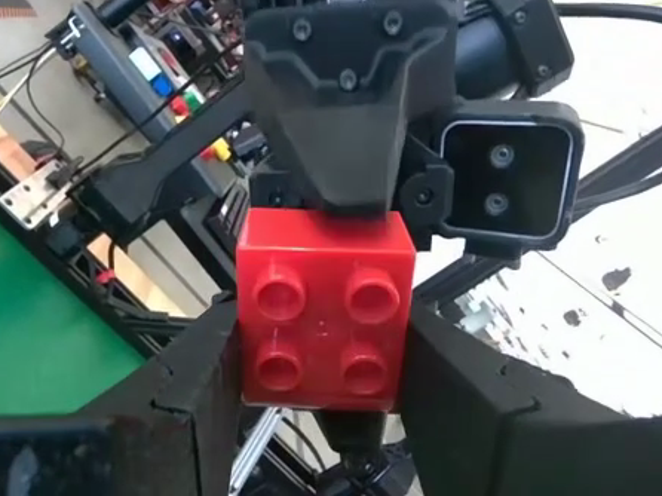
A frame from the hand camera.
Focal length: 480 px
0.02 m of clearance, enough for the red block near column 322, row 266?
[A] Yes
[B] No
[B]

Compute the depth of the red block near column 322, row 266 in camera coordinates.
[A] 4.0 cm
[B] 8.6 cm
[B]

